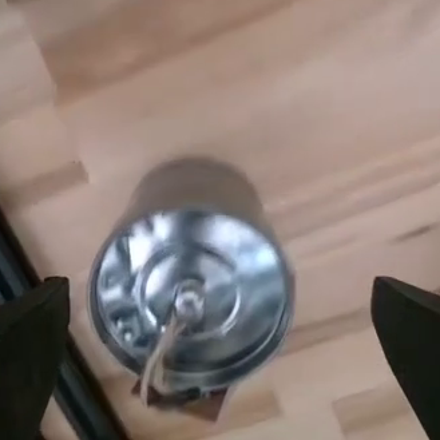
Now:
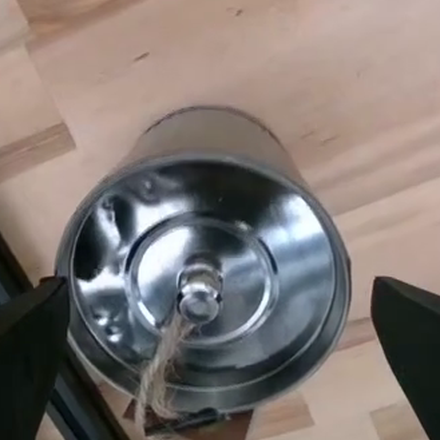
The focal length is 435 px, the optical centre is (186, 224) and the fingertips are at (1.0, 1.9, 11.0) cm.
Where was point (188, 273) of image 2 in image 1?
[181, 288]
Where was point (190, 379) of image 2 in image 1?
[182, 365]
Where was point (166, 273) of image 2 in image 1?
[165, 288]
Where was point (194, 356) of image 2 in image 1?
[185, 348]
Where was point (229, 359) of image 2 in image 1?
[210, 350]
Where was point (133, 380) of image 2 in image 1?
[140, 366]
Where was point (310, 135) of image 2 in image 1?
[274, 176]
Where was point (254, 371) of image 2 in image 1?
[228, 360]
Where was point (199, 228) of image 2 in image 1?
[189, 255]
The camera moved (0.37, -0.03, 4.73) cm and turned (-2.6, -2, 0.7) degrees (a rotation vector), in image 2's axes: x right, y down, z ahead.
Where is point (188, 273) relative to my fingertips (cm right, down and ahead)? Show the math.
Match in image 1: (181, 288)
Lens distortion: small
With the camera's turn undone = (181, 288) rotated by (2.6, 2, -0.7) degrees = (197, 268)
Shift in x = 197 - 188 = 9 px, too small to triangulate
Depth by eye ≈ 10.7 cm
Right of the camera = (x - centre x) × depth / focal length = (188 - 186) × 10.7 / 435 = 0.0 cm
Down from the camera = (y - centre y) × depth / focal length = (273 - 224) × 10.7 / 435 = 1.2 cm
Offset = (right, down, depth) - fingertips = (0.0, 1.2, 10.7) - (1.0, 1.9, 11.0) = (-1.0, -0.7, -0.3) cm
Is that point where the fingertips would close? yes
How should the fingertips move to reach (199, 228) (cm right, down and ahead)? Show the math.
Match in image 1: (189, 255)
Lens distortion: small
With the camera's turn undone = (189, 255) rotated by (2.6, 2, -0.7) degrees = (204, 235)
Shift in y = 235 - 228 = 7 px, too small to triangulate
Depth by eye ≈ 10.6 cm
Right of the camera = (x - centre x) × depth / focal length = (199 - 186) × 10.6 / 435 = 0.3 cm
Down from the camera = (y - centre y) × depth / focal length = (228 - 224) × 10.6 / 435 = 0.1 cm
Offset = (right, down, depth) - fingertips = (0.3, 0.1, 10.6) - (1.0, 1.9, 11.0) = (-0.7, -1.8, -0.4) cm
Is that point where the fingertips would close? no
